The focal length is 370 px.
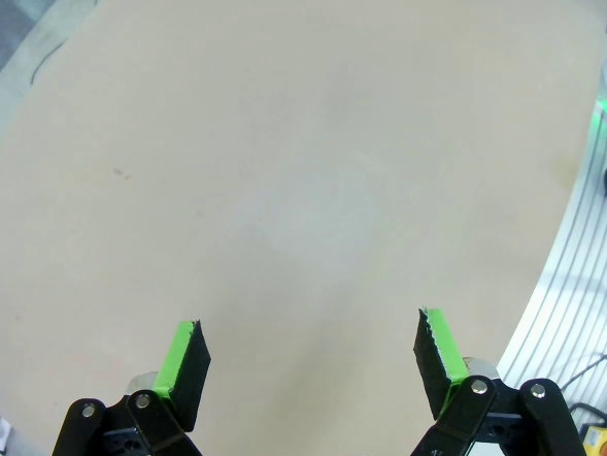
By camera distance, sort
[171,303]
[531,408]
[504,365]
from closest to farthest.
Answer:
[531,408] → [171,303] → [504,365]

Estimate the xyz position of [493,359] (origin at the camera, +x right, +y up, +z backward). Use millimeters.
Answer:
(205, -142, -351)

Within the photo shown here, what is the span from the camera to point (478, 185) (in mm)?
365

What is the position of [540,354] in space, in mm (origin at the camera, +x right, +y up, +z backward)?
(387, -207, -501)

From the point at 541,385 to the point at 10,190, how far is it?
465 mm

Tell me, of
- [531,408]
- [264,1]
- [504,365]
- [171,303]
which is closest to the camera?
[531,408]

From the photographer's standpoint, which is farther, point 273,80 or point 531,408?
point 273,80

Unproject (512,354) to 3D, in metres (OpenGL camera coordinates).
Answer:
(0.325, -0.196, -0.495)

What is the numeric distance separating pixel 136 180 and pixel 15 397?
0.29 metres

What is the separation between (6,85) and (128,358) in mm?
1566

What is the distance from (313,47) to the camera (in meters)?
0.37

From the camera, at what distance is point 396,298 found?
34.5cm

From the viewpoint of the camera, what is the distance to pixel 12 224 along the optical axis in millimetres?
318

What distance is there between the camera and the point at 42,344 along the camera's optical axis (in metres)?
0.31

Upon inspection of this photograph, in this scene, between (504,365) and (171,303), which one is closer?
(171,303)

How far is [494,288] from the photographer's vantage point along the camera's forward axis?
0.35m

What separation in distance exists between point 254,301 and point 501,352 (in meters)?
0.27

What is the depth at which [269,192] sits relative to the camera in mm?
346

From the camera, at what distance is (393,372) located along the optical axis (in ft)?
1.11

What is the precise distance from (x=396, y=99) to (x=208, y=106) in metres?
0.19

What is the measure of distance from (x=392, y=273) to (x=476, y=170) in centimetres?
14.6

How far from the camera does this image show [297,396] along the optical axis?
328 millimetres

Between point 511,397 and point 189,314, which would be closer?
point 511,397
